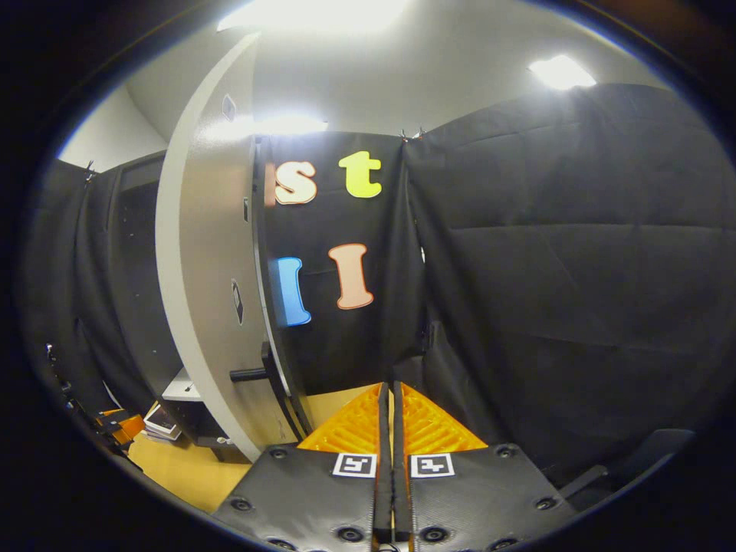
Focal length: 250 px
Query: Quick one: depth of the surface at (343, 293)?
Result: The surface at (343, 293) appears at a camera distance of 0.993 meters.
Query: how far away is the surface at (524, 160) from the camera in this shot
Result: In this image, the depth of the surface at (524, 160) is roughly 0.552 meters.
Query: Find the distance between the surface at (395, 375) and the camera.
Result: Relative to the camera, the surface at (395, 375) sits at a depth of 1.035 meters.
Query: What's the distance between the surface at (508, 402) and the surface at (524, 160)?
Result: Between the surface at (508, 402) and the surface at (524, 160), the distance is 0.892 meters.
Query: Now find how far the surface at (343, 293) is from the surface at (426, 311).
Result: In the real scene, the surface at (426, 311) and the surface at (343, 293) are separated by 0.375 meters, point to point.
